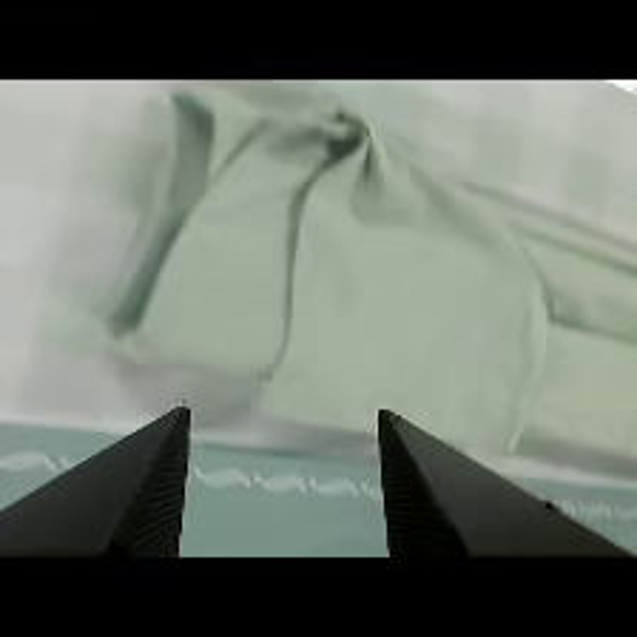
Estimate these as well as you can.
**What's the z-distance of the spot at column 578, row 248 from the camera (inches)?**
18.5 inches

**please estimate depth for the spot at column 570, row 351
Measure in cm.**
46.9 centimeters

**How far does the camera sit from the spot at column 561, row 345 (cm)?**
46.6 centimeters

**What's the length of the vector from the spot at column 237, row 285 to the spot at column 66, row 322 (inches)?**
3.6 inches

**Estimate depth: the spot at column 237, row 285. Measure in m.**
0.375 meters

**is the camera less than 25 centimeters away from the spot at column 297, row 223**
Nope

